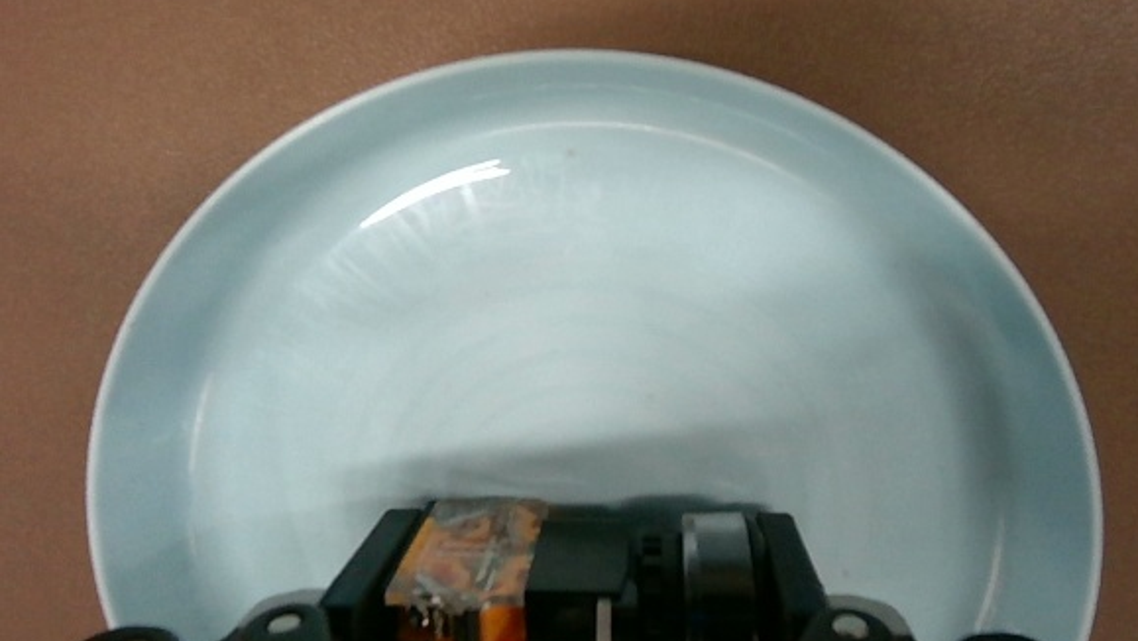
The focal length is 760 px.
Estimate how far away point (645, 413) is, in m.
0.148
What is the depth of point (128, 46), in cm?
14.1
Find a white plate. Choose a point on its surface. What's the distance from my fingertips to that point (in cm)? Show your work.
Where the fingertips would meet: pixel (587, 569), depth ≈ 16.4 cm
White plate: pixel (565, 274), depth ≈ 14.2 cm
Ahead = object depth - fingertip depth = 14.2 - 16.4 = -2.2 cm
Right of the fingertips ≈ -0.3 cm
Down from the fingertips ≈ -6.4 cm
Straight-line distance = sqrt(ahead^2 + right^2 + down^2) = sqrt((-2.2)^2 + (-0.3)^2 + (-6.4)^2) = 6.8 cm
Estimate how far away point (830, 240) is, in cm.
13.5
